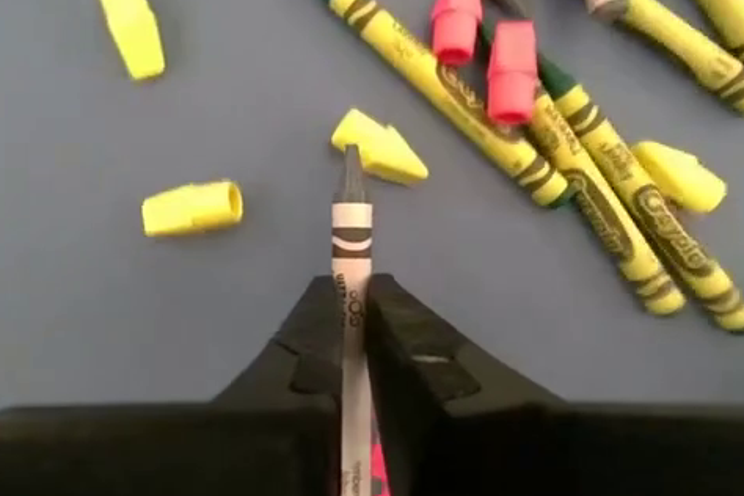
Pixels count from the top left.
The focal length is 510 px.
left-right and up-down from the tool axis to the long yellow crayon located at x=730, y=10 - 4.0 inches right, 2.4 inches up
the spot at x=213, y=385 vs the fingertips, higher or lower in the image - lower
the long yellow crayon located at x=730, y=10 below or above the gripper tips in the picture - above
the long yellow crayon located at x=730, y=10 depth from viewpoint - 5.3 inches
